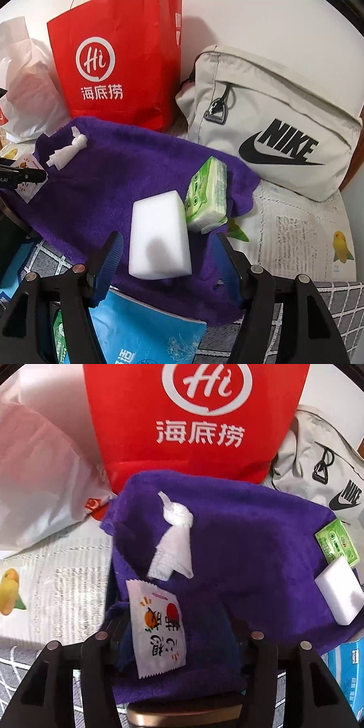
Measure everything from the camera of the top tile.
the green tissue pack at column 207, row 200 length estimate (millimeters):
80
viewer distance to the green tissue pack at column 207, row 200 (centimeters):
15.9
